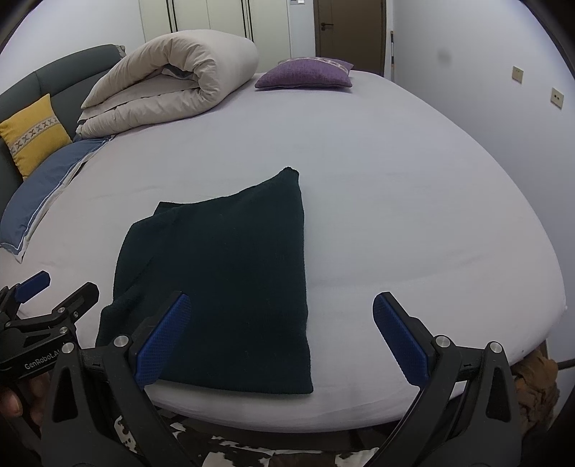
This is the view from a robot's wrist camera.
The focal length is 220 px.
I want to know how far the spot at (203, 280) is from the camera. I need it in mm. approx. 231 mm
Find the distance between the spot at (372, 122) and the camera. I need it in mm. approx. 488 mm
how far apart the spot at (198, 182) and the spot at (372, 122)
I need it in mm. approx. 443 mm
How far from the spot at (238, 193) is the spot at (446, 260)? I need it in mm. approx. 316 mm
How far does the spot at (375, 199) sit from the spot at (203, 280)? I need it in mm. approx. 263 mm
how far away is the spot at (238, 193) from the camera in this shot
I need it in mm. approx. 326 mm
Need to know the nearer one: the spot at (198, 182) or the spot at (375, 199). the spot at (375, 199)
